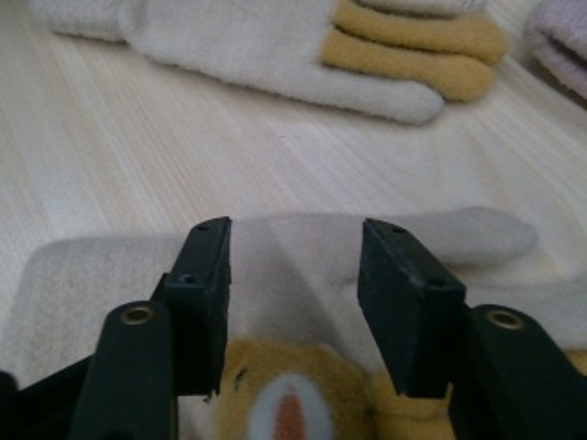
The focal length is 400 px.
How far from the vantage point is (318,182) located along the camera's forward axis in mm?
149

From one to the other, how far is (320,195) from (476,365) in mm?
92

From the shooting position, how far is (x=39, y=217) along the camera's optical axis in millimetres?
144

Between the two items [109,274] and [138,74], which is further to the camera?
[138,74]

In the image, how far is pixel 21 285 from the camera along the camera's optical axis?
4.64 inches

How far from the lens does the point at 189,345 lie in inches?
2.76

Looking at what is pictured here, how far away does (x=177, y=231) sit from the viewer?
14.2 cm

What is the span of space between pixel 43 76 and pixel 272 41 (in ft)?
0.348

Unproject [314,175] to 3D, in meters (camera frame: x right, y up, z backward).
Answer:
(0.008, 0.017, -0.150)

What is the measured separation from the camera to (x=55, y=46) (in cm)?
17.7

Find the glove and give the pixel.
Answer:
(96, 275)

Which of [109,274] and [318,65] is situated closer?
[109,274]

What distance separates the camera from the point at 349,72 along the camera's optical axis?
0.156 m

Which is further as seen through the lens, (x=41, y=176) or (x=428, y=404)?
(x=41, y=176)

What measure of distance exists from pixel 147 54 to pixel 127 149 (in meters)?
0.042

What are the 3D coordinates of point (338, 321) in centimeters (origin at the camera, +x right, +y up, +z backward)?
(1.4, -3.2, -12.9)

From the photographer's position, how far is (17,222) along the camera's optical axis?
14.3 centimetres

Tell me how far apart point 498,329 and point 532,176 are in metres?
0.105
